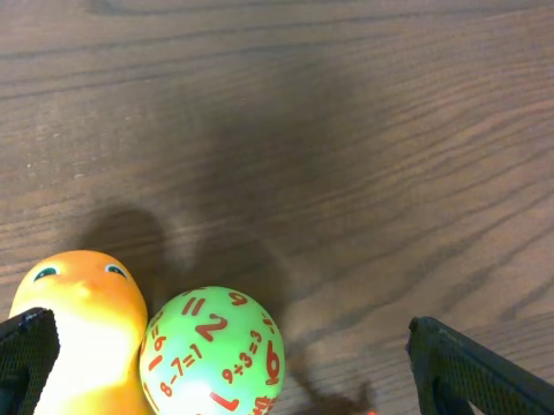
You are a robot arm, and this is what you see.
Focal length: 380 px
With respect to the yellow duck at pixel <80, 284>, does the green numbered ball at pixel <211, 363> appear down or up in the frame?
[A] down
[B] up
=> A
Does the yellow duck at pixel <80, 284> have to be shifted right or left in the frame to come in line with the gripper?
[A] left
[B] right
=> B
In comparison with the green numbered ball at pixel <211, 363>, is the yellow duck at pixel <80, 284> positioned left or right in the photo?
[A] left
[B] right
=> A
